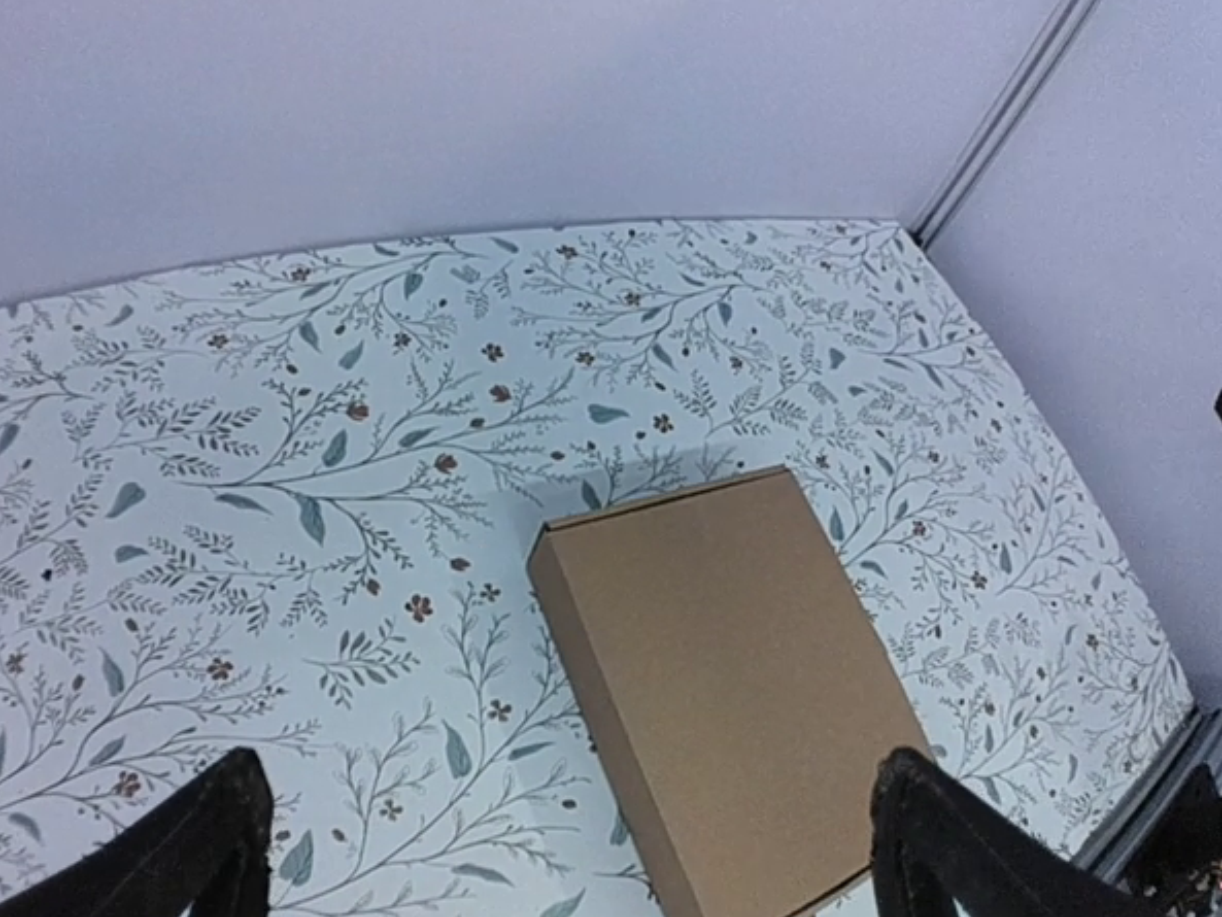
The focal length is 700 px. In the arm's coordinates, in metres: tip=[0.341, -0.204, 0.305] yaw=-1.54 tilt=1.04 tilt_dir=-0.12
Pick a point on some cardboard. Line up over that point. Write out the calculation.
Cardboard: at (738, 691)
Where the gripper would land: (429, 835)
Offset right in the image: about 0.160 m
Offset up in the image: about 0.080 m
Image right, in the arm's axes = (cos(yaw), sin(yaw)) = (cos(-1.54), sin(-1.54)) = (0.031, -1.000)
Image up, in the arm's axes = (-sin(yaw), cos(yaw)) = (1.000, 0.031)
Move = offset right * image right + offset up * image up = 0.160 * (0.031, -1.000) + 0.080 * (1.000, 0.031) = (0.085, -0.158) m
Goal = tip + move = (0.341, -0.204) + (0.085, -0.158) = (0.426, -0.362) m
Length of the move = sqrt(0.085^2 + (-0.158)^2) = 0.179 m
Lined up before moving (within 0.02 m)? 0.179 >= 0.02, so no
